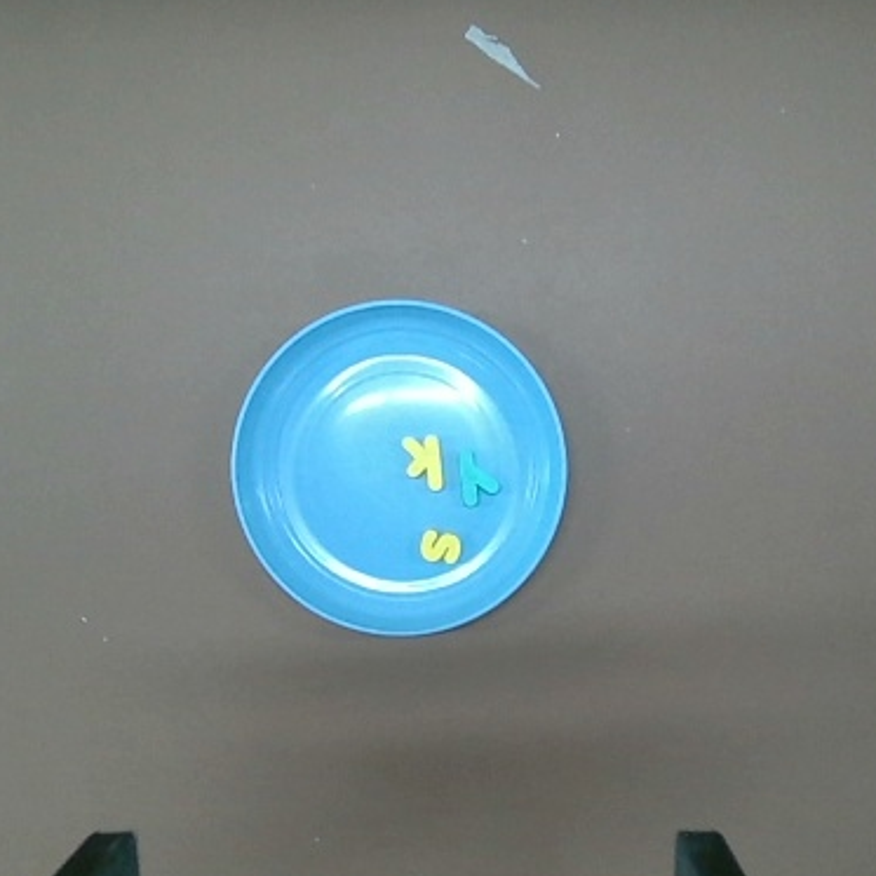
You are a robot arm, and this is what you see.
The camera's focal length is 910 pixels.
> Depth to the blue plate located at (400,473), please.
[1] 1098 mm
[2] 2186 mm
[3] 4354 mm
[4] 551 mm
4
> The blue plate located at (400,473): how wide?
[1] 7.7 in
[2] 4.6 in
1
